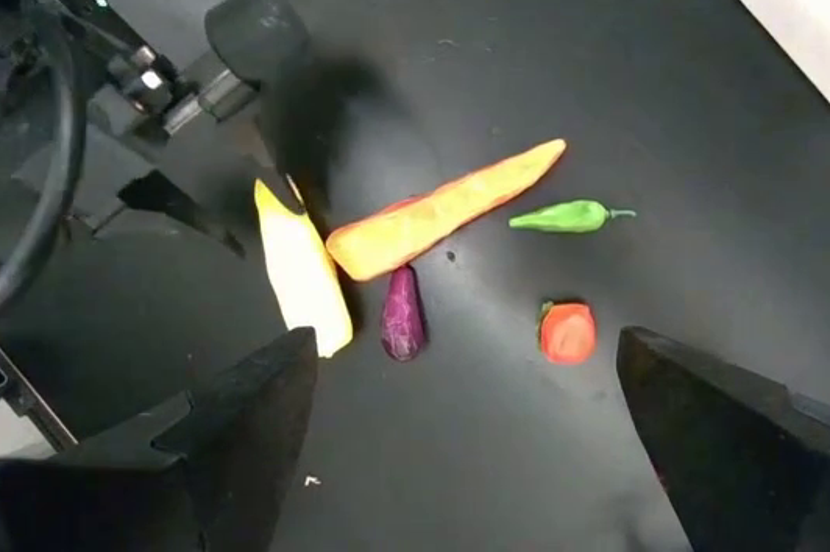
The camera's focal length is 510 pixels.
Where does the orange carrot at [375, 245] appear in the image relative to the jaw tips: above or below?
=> above
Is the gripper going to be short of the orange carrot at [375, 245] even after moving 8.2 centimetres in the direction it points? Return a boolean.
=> true
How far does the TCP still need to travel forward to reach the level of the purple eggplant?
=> 17.6 centimetres
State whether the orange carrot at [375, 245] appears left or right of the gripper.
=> left
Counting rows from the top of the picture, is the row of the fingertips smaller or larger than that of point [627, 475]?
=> smaller
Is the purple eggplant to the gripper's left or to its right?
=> left
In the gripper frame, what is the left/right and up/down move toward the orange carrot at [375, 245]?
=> left 4.4 centimetres, then down 3.3 centimetres
